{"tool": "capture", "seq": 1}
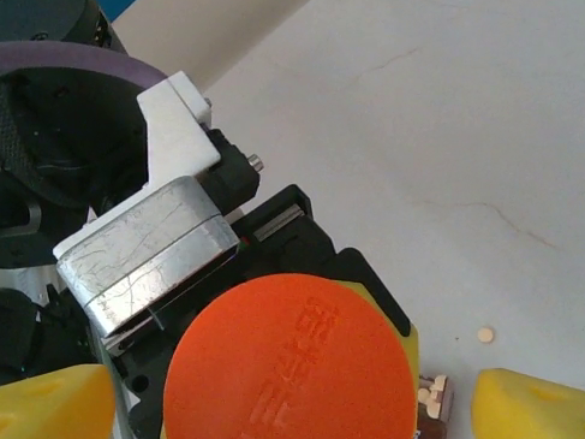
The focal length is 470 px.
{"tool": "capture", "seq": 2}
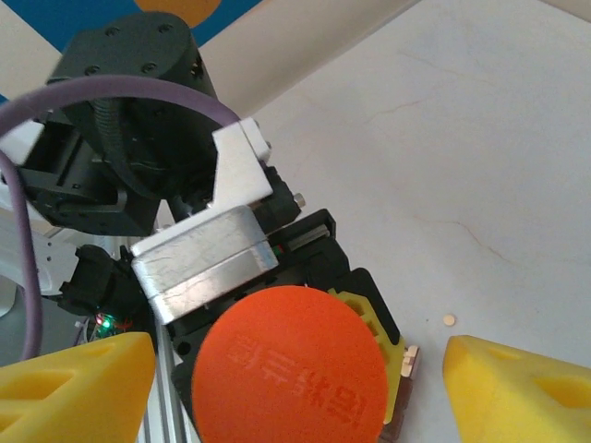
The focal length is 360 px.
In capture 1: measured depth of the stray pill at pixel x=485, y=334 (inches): 14.5
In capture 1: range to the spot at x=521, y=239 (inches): 15.2
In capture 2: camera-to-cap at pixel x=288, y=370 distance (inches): 3.3
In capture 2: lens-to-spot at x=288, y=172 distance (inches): 22.8
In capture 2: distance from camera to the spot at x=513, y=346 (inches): 13.5
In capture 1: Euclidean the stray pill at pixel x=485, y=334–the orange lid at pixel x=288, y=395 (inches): 12.8
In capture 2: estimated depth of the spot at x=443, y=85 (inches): 20.8
